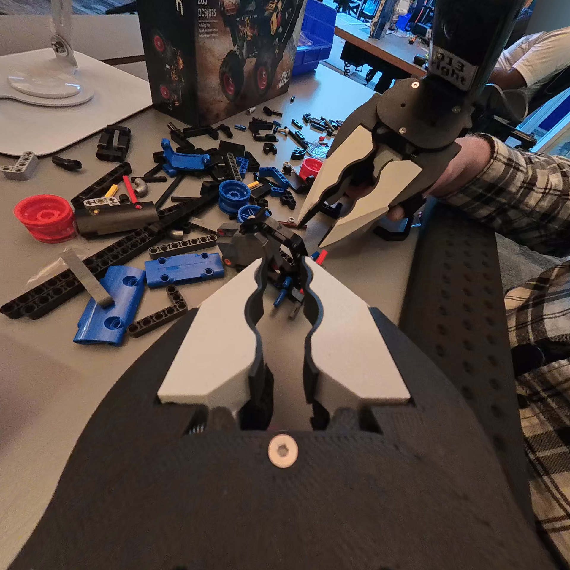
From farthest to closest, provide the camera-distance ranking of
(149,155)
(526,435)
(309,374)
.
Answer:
(149,155), (526,435), (309,374)

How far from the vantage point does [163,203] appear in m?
0.227

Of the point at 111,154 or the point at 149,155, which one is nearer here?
the point at 111,154

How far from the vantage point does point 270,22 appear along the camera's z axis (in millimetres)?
325

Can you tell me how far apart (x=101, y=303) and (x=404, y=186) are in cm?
23.5

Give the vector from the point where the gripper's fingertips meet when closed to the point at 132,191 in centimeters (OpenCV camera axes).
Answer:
(-14.1, -7.1, 6.9)

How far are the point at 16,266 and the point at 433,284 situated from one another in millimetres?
335

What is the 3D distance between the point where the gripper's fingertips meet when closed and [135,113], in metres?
0.309

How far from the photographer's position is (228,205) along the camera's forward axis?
0.772 feet

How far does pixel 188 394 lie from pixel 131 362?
113 mm

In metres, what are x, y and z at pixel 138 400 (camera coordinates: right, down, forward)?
(-0.038, 0.030, 0.062)

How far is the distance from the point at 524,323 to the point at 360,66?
2056 millimetres

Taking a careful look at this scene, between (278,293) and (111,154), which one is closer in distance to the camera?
(278,293)

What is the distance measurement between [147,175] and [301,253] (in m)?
0.191

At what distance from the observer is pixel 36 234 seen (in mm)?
173

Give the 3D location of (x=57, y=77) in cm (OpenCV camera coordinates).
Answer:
(-26.5, -24.2, 27.8)

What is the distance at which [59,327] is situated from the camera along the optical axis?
0.150 metres

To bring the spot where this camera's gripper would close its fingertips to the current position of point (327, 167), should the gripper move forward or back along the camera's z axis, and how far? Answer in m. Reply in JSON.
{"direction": "forward", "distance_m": 0.059}

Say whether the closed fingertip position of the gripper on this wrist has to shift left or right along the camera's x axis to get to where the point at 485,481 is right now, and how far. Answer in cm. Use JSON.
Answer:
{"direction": "right", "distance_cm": 4.0}

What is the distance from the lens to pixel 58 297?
152 mm

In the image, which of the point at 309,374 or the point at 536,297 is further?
the point at 536,297

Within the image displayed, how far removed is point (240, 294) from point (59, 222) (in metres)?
0.165

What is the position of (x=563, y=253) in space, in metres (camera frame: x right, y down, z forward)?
(0.365, -0.042, 0.313)

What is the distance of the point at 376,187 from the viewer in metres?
0.200

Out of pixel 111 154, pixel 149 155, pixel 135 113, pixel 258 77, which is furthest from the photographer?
pixel 258 77

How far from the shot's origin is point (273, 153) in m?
0.327

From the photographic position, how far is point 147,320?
159 mm
